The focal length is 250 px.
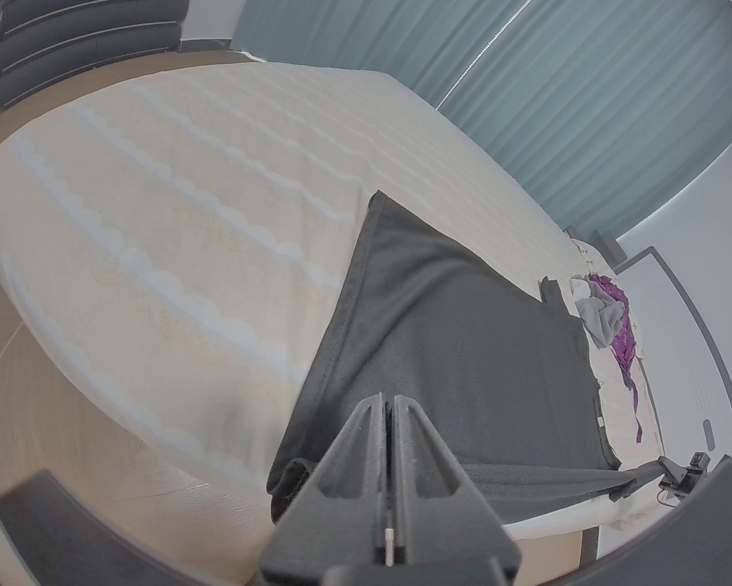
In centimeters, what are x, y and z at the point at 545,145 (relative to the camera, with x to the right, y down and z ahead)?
(112.4, -93.0, 115.9)

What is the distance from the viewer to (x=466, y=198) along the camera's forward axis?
48.2cm

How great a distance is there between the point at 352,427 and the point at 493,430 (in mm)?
207

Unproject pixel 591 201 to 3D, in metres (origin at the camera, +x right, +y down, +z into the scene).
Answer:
(1.608, -0.641, 1.264)

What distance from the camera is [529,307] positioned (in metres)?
0.378

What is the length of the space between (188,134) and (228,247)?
0.160 metres

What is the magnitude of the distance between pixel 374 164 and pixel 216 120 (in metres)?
0.228

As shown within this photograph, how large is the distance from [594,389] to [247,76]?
927 millimetres

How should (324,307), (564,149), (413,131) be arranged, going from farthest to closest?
1. (564,149)
2. (413,131)
3. (324,307)

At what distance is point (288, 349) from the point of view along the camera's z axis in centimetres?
16.3

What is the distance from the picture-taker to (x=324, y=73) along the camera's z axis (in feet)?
1.685

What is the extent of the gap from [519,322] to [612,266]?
1.714 m

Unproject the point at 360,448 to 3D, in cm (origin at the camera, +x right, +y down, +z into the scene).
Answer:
(-0.2, 4.6, 6.7)

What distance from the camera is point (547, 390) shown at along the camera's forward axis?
29.0 cm

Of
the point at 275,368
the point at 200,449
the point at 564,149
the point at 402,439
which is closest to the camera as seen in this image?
the point at 402,439

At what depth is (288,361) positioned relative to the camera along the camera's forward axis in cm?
15.9

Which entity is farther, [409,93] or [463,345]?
[409,93]

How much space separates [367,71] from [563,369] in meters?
1.212

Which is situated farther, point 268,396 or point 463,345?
point 463,345

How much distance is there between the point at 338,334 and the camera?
7.25 inches

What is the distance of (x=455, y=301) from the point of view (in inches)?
10.85

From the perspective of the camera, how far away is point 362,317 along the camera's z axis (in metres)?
0.203
